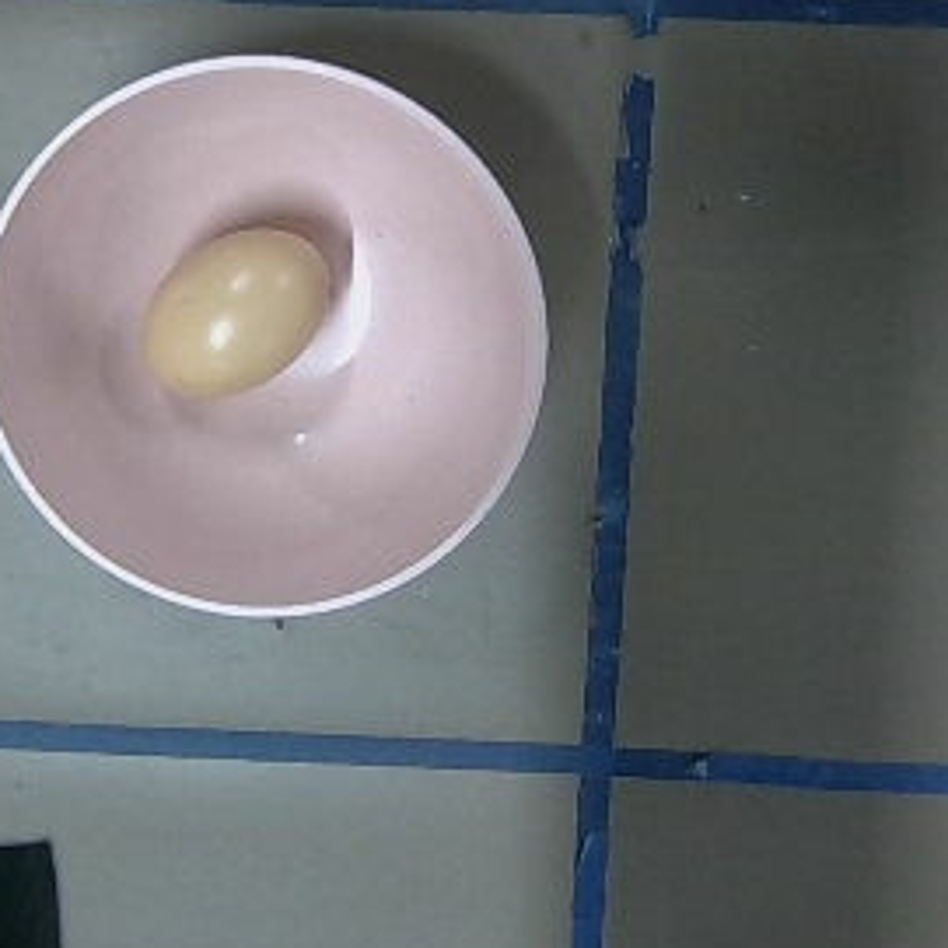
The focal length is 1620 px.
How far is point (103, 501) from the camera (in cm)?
44.8
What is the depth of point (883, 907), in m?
0.516
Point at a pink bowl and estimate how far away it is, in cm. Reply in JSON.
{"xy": [302, 494], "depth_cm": 48.0}
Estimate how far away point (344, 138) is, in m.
0.460
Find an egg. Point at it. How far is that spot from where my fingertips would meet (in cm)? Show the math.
Where the fingertips would meet: pixel (540, 880), depth: about 16.0 cm
Egg: pixel (239, 309), depth: about 45.3 cm
Ahead = object depth - fingertip depth = 45.3 - 16.0 = 29.3 cm
Right of the fingertips: about -6.3 cm
Down from the fingertips: about -5.3 cm
Straight-line distance = sqrt(ahead^2 + right^2 + down^2) = sqrt(29.3^2 + (-6.3)^2 + (-5.3)^2) = 30.4 cm
